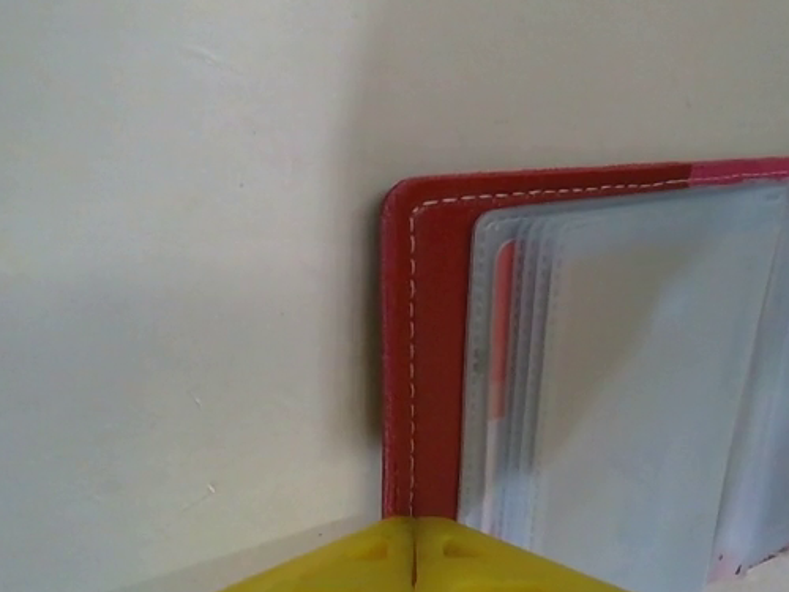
How far left/right must the TCP travel to sit in line with the sleeves at (x=657, y=398)? (Unit: m) Answer in JSON. Use signs: + is right.
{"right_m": 0.041}

Compute the left/right, up/down and forward/back components of the move to the open card holder at (x=428, y=382), in the hand frame. (Unit: m) Answer in JSON. Use signs: + is right and up and forward.
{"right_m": 0.002, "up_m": 0.027, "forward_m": 0.004}

Looking at this photo, what's the depth of the sleeves at (x=657, y=398)? (Unit: m) Answer in JSON.
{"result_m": 0.106}

how far is the sleeves at (x=657, y=398) off the gripper line vertically in the hand cam
(Unit: m) Answer in JSON. Positive means up.
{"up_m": 0.014}

